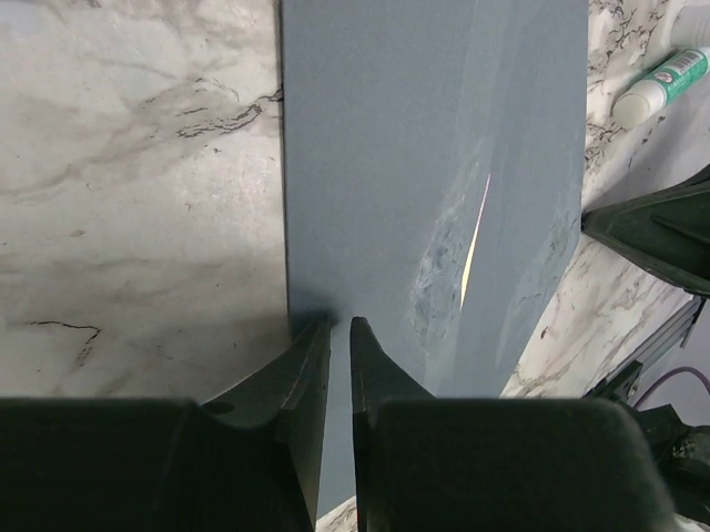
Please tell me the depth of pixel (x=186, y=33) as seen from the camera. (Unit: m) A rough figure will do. 0.09
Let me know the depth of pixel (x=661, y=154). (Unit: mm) 305
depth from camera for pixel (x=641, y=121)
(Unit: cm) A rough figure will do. 22
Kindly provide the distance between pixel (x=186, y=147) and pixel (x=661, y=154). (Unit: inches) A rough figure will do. 13
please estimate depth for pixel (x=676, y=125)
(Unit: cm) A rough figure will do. 30
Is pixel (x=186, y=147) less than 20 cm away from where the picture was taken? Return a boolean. true
